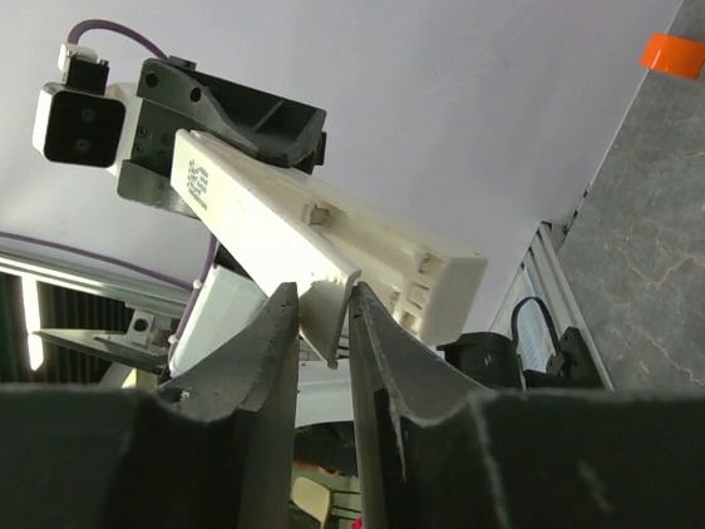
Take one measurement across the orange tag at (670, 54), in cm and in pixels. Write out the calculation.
Actual size ~ 5.2 cm
Edges: (645, 49), (703, 62)
Apparent size = sqrt((703 - 645)**2 + (62 - 49)**2) = 59 px
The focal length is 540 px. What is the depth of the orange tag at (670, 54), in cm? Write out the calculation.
Depth = focal length * actual size / apparent size = 540 * 5.2 / 59 = 47.6 cm
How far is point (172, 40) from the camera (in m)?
0.714
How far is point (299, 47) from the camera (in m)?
0.699
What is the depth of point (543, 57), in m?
0.668
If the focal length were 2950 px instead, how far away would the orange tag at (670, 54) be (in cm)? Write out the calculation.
Depth = focal length * actual size / apparent size = 2950 * 5.2 / 59 = 260.0 cm
